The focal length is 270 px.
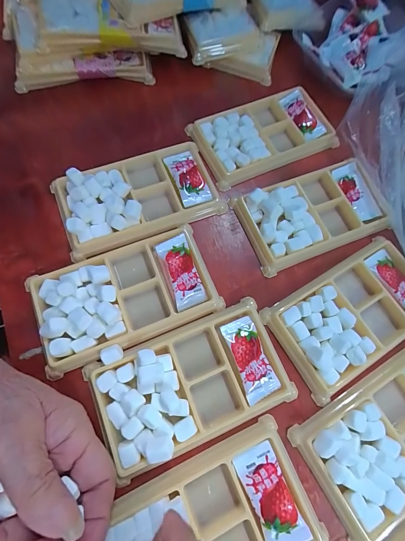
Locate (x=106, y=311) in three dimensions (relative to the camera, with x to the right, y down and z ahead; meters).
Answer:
(-0.069, 0.030, 0.197)

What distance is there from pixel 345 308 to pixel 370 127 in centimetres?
17.0

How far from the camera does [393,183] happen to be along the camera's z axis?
0.787 ft

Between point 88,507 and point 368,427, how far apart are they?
183mm

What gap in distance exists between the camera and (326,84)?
11.76 inches

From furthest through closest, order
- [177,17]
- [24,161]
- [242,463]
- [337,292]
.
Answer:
1. [177,17]
2. [24,161]
3. [337,292]
4. [242,463]

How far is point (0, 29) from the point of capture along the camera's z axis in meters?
0.303

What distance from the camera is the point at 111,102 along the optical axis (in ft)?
0.925

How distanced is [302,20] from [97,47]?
0.226m

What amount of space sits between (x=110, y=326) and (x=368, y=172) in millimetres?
259

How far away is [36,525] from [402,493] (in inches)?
8.53

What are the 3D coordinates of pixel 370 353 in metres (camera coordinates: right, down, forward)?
(0.129, 0.064, 0.211)

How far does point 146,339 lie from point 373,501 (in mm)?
186

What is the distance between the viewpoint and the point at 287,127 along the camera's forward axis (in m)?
0.282

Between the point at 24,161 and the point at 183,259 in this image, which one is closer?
the point at 183,259

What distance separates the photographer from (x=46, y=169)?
0.252 meters

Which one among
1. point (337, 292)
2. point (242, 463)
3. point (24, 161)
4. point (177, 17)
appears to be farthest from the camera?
point (177, 17)

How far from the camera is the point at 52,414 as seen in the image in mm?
150

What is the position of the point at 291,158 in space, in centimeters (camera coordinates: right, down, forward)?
(8.8, -11.1, 27.2)

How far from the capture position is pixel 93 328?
19.6 cm

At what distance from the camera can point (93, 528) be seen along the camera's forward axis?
149 mm

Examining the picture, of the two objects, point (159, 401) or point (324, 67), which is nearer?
point (159, 401)

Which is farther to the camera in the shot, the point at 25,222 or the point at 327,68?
the point at 327,68
